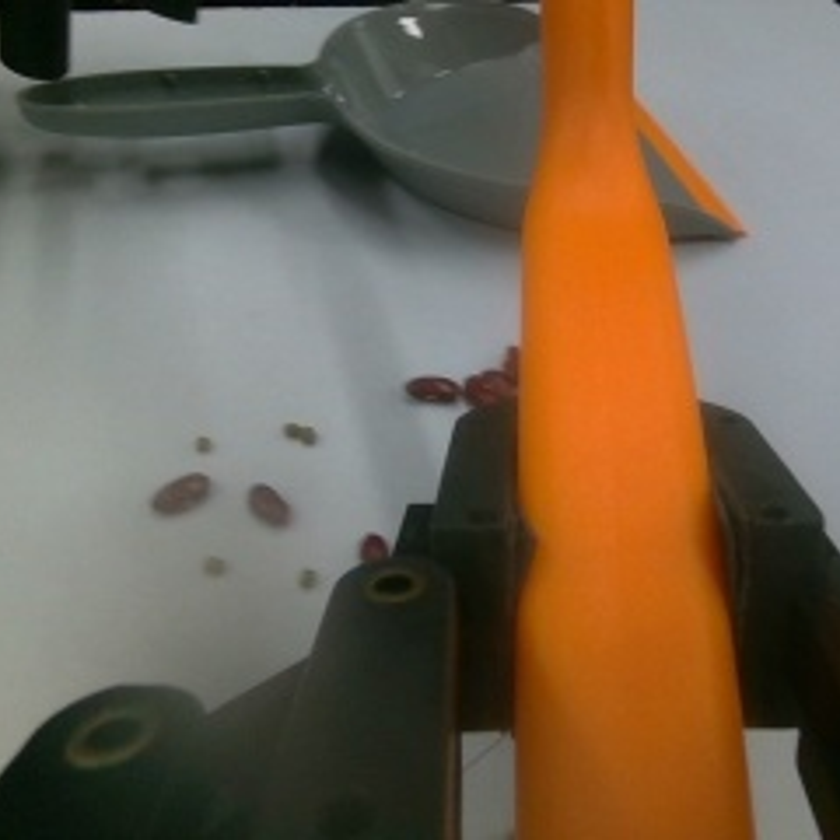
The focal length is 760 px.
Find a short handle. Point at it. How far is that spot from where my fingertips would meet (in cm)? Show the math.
Where the fingertips would meet: at (590, 462), depth ≈ 11.2 cm
Short handle: at (201, 99), depth ≈ 27.5 cm
Ahead = object depth - fingertip depth = 27.5 - 11.2 = 16.3 cm
Right of the fingertips ≈ -12.8 cm
Down from the fingertips ≈ -12.2 cm
Total distance = √(ahead² + right² + down²) = √(16.3² + (-12.8)² + (-12.2)²) = 24.0 cm
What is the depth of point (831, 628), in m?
0.067
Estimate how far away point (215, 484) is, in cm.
20.7
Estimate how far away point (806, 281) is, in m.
0.286
